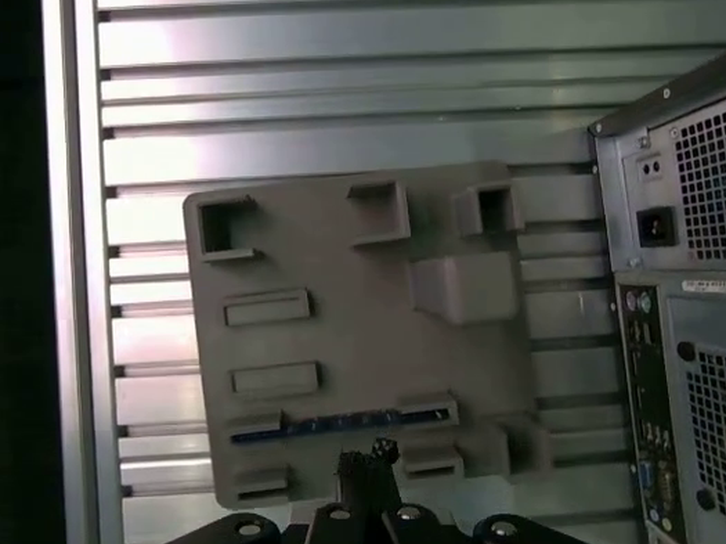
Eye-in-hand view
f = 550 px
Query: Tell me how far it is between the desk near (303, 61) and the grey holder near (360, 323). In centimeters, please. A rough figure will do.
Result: approx. 18cm
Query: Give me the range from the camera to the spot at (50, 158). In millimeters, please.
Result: approx. 349mm
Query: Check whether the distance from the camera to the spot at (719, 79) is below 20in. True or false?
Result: true
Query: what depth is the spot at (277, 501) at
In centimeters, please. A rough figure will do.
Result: approx. 33cm
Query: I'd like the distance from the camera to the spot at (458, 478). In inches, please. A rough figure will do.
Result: approx. 13in
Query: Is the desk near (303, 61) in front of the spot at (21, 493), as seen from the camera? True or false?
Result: true
